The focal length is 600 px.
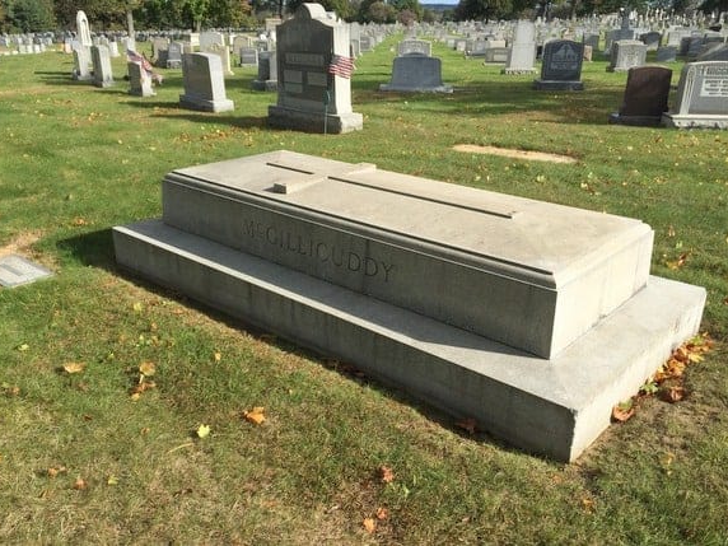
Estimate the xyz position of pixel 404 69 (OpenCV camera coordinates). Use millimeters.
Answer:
(1187, -6040, 17889)

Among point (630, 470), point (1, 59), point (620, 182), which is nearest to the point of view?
point (630, 470)

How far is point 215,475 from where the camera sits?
10.7 ft

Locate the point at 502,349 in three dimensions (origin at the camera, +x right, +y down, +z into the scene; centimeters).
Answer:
(83, 46, 362)

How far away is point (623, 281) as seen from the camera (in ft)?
13.3

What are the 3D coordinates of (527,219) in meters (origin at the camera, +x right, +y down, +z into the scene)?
(1.12, -0.37, 4.15)

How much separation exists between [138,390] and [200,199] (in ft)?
6.28

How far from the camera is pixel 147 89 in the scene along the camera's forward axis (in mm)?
17574

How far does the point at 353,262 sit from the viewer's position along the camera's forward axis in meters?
4.26

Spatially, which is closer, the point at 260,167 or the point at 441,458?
the point at 441,458

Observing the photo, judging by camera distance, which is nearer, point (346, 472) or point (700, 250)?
point (346, 472)

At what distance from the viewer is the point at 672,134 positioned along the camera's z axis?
11.9 m

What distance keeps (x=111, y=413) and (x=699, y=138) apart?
11651 millimetres

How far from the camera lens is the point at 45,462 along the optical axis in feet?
11.0

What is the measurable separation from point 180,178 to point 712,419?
4493 mm

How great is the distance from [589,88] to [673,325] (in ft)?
55.2

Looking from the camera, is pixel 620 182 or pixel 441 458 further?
pixel 620 182

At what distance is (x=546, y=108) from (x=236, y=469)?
45.5 ft

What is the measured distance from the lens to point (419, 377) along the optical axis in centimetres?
375

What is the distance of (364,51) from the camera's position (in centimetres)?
3588

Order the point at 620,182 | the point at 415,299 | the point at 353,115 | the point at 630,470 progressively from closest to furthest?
the point at 630,470, the point at 415,299, the point at 620,182, the point at 353,115

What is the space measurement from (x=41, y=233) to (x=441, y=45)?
42.3m

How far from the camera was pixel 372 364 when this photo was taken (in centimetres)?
400
